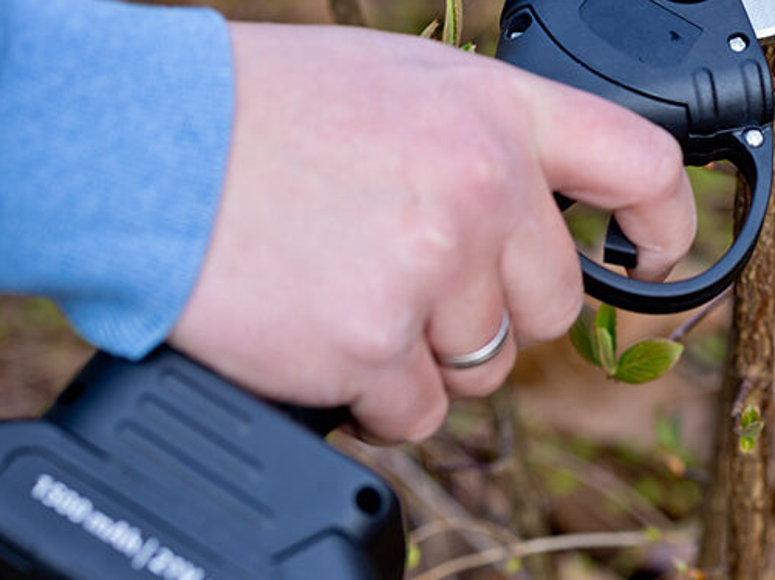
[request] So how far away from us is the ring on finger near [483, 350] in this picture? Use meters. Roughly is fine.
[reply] 0.49 m
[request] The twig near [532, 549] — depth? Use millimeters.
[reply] 615 mm
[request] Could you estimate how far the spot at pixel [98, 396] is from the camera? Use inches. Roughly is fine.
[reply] 19 in
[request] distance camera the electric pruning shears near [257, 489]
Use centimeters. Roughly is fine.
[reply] 48 cm
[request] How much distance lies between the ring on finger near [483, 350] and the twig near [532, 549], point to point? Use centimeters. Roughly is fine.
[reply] 14 cm
